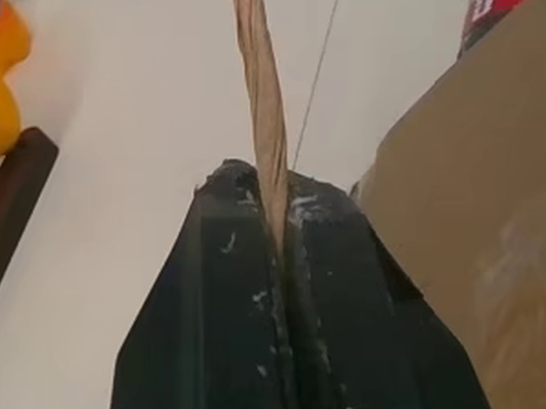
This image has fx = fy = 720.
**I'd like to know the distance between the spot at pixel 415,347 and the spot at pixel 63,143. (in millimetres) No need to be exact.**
379 mm

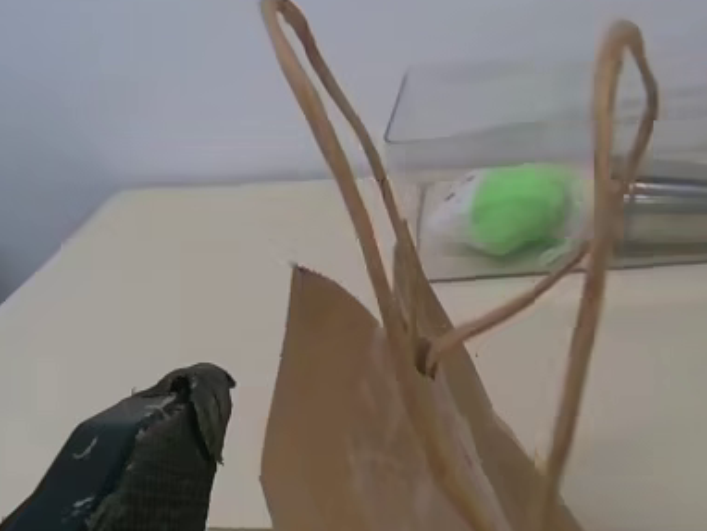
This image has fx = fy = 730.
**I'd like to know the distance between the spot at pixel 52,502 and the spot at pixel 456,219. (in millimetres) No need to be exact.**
388 mm

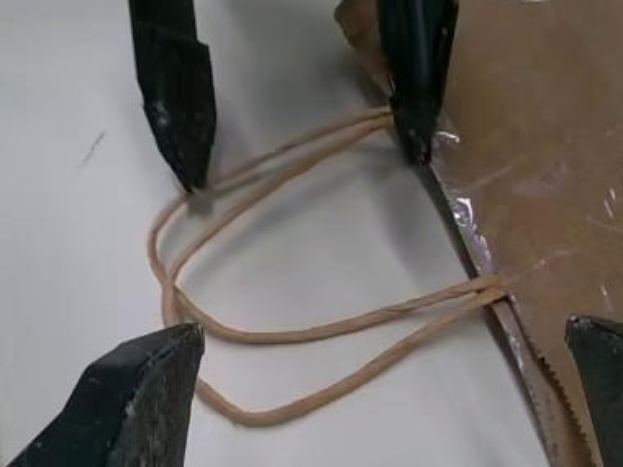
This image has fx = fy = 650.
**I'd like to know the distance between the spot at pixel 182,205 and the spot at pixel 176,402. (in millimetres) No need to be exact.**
123 mm

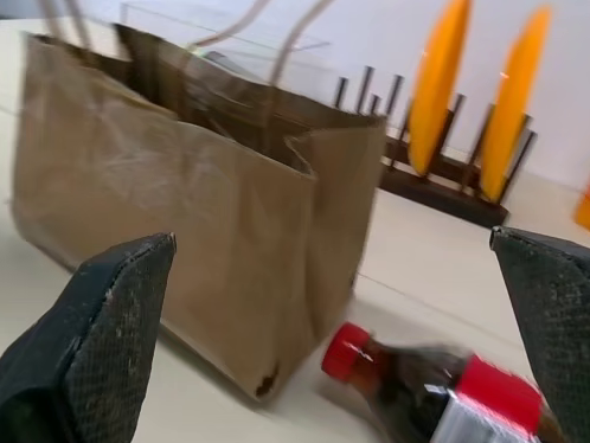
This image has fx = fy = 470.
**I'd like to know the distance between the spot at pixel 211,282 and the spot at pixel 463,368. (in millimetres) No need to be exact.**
119 mm

